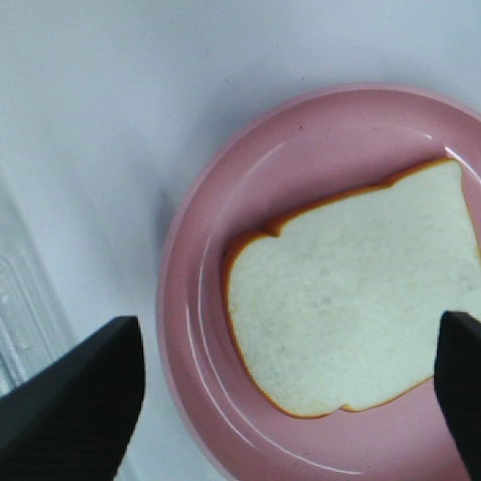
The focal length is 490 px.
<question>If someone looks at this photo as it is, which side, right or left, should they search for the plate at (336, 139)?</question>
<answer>right</answer>
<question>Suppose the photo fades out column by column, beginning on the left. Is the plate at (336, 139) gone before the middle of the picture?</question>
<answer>no</answer>
